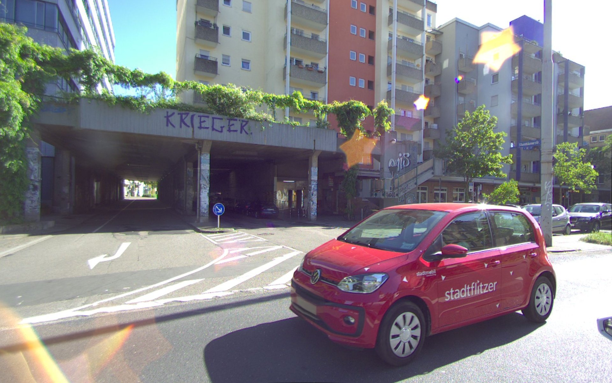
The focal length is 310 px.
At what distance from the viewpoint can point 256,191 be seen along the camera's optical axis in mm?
33676

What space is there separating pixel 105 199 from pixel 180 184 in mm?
24809

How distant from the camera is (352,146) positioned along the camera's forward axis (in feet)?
76.9

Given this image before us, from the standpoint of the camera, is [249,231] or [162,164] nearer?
[249,231]

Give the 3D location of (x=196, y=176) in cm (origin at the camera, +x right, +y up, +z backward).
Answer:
(-693, 102, -1938)

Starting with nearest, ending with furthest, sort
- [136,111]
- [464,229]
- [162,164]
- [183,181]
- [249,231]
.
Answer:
1. [464,229]
2. [249,231]
3. [136,111]
4. [183,181]
5. [162,164]

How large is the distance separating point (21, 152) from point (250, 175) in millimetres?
22043

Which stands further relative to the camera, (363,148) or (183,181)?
(183,181)

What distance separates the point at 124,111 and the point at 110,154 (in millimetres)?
16335

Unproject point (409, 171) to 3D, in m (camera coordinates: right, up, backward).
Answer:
(7.63, 1.62, -23.57)

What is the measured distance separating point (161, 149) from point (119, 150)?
480cm

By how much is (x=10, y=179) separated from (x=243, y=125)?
11.3 m

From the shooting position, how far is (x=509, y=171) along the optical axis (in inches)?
1539

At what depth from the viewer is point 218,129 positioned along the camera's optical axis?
61.5 ft

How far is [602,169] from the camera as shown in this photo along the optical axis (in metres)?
42.9

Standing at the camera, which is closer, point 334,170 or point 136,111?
point 136,111

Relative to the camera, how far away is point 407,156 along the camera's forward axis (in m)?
25.3

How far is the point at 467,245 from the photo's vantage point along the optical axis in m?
3.46

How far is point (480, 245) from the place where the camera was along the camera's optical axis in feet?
11.0

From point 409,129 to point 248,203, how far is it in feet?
69.9

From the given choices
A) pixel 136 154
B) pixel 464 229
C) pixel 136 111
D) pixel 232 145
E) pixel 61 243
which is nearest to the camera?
pixel 464 229

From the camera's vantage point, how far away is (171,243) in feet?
35.2

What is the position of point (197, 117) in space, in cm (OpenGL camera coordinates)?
(-641, 423, -1816)
